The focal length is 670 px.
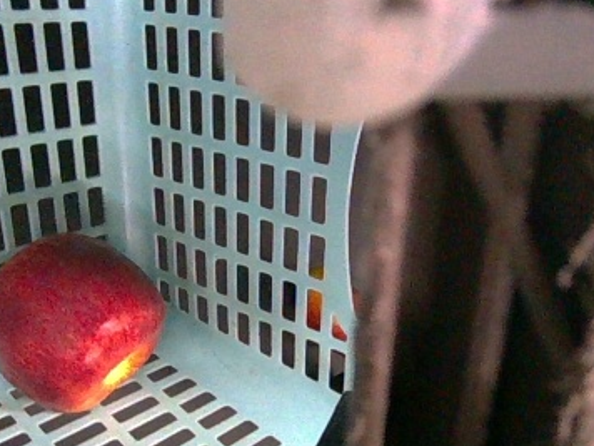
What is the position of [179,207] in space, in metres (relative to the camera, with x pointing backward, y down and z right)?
(-0.333, -0.007, -0.058)

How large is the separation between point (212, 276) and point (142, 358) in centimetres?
5.5

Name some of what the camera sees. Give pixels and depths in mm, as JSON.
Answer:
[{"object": "apple", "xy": [69, 323], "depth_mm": 275}]

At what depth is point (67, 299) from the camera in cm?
27.7

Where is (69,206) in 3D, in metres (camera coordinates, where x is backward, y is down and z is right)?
(-0.338, -0.008, -0.113)

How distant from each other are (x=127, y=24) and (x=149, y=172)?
0.230 feet

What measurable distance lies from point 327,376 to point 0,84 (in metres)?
0.191

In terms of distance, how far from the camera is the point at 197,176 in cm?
31.7

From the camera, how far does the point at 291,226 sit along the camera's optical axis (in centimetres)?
28.7

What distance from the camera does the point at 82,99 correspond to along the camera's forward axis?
32.7cm

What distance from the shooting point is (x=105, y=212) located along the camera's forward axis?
351 millimetres

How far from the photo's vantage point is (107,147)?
0.340 metres

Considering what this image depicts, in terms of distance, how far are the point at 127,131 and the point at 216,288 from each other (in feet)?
0.294

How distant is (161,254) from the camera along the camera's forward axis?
356mm

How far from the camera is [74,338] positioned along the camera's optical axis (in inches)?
10.83
